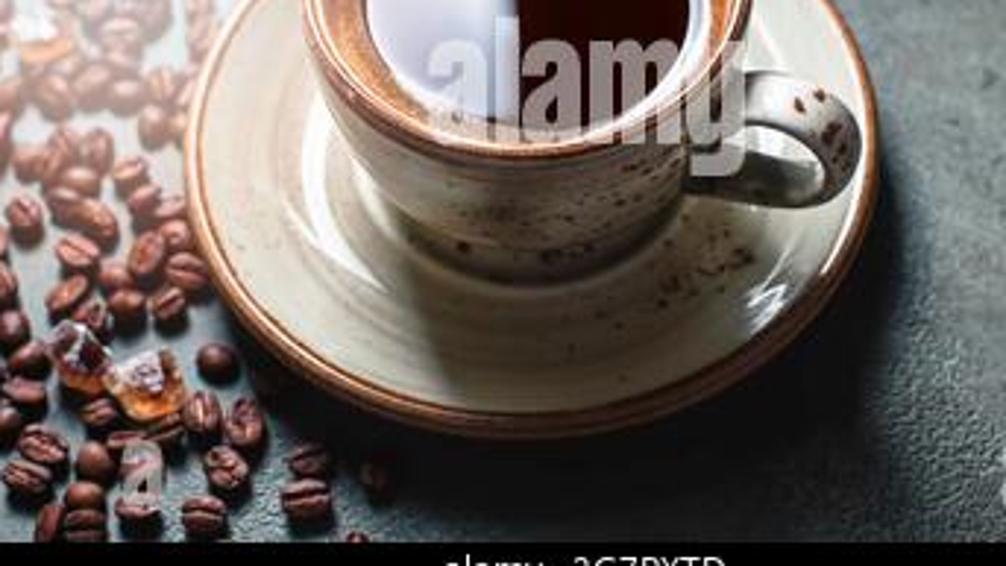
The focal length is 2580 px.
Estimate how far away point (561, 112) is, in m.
0.538
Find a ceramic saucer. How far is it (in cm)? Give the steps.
Pixel: (491, 329)
Edge pixels: (197, 236), (843, 271)
Span in the image = sqrt((843 - 197)**2 + (271 - 236)**2) = 647 px
True span ~ 14.0 cm
Distance from the camera = focal length * true span / span in the image = 2580 * 14.0 / 647 = 55.8 cm
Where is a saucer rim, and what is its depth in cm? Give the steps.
Pixel: (535, 417)
Edge pixels: (218, 283), (852, 265)
Span in the image = sqrt((852 - 218)**2 + (283 - 265)**2) = 634 px
True span ~ 13.3 cm
Distance from the camera = focal length * true span / span in the image = 2580 * 13.3 / 634 = 54.1 cm
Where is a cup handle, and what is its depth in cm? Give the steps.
Pixel: (796, 124)
Edge pixels: (687, 192), (846, 107)
Span in the image = sqrt((846 - 687)**2 + (192 - 107)**2) = 180 px
True span ~ 3.7 cm
Distance from the camera = focal length * true span / span in the image = 2580 * 3.7 / 180 = 53.0 cm
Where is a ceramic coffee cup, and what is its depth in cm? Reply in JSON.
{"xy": [596, 162], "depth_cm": 51.9}
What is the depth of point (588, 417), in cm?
53.7
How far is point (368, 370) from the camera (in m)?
0.544
